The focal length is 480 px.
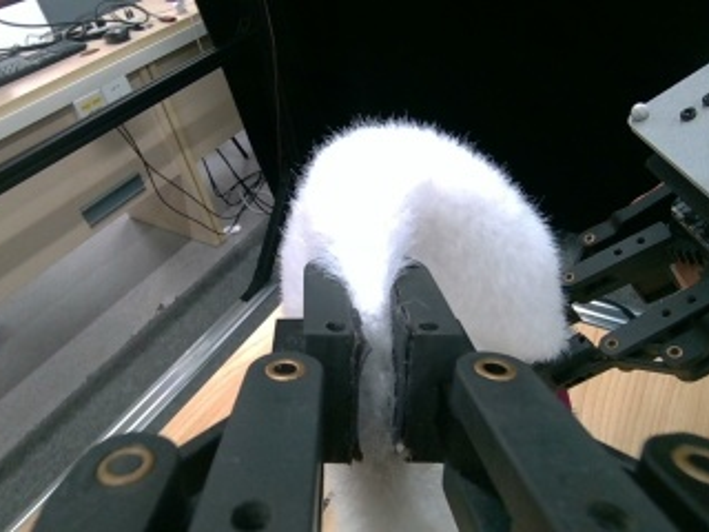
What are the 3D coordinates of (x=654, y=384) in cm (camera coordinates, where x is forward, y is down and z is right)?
(45.8, 10.7, 27.0)

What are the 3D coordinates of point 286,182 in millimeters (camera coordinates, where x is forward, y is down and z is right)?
(1407, -245, -202)

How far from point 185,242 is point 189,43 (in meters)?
0.70

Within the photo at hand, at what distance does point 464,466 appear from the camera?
0.07 metres

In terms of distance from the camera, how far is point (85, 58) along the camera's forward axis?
3.964ft

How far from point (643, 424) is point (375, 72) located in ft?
3.31

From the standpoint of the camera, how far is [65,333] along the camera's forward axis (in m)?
1.47

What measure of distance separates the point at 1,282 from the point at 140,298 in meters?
0.46

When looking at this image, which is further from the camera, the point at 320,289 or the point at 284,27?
the point at 284,27

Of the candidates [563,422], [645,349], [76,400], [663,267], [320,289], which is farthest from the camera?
[76,400]

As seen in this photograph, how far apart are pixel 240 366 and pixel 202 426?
78mm

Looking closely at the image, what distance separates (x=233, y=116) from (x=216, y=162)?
20.09 inches

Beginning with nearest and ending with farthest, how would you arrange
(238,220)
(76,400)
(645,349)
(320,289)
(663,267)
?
1. (320,289)
2. (645,349)
3. (663,267)
4. (76,400)
5. (238,220)

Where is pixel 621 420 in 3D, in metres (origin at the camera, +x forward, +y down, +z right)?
(0.436, 0.134, 0.230)

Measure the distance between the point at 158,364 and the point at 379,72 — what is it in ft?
3.24

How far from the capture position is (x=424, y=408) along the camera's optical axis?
8.3cm

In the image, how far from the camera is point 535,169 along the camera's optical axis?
1.22 m

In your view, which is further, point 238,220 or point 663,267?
point 238,220

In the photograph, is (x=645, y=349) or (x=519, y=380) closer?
(x=519, y=380)

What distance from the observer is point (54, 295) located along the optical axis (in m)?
1.62

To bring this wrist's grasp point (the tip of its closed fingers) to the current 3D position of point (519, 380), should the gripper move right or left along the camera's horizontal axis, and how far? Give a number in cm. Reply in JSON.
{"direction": "right", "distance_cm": 2.4}

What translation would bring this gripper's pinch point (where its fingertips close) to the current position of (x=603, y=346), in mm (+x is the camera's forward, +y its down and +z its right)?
(100, 27, 106)

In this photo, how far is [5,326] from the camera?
5.028 feet

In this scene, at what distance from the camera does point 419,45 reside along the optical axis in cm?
109.7

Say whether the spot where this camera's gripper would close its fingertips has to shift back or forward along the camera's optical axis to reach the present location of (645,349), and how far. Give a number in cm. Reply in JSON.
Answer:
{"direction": "forward", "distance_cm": 9.2}

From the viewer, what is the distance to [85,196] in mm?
1265

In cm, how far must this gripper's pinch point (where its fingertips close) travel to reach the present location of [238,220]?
174.6
